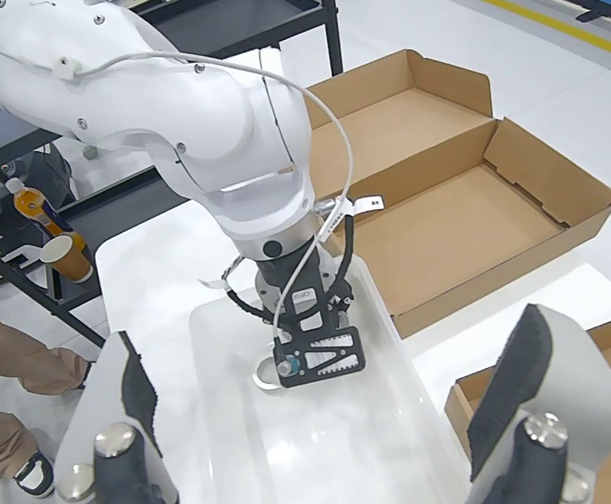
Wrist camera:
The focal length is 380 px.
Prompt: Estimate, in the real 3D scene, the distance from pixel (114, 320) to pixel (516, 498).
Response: 22.4 in or so.

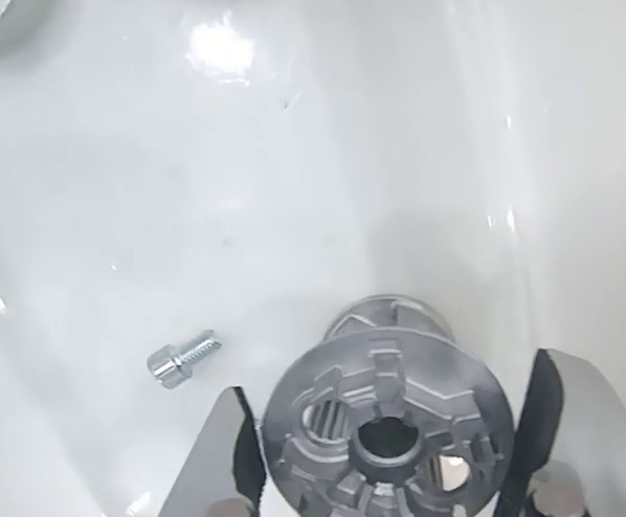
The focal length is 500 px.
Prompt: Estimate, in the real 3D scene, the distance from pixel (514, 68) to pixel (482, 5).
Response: 0.7 in or so.

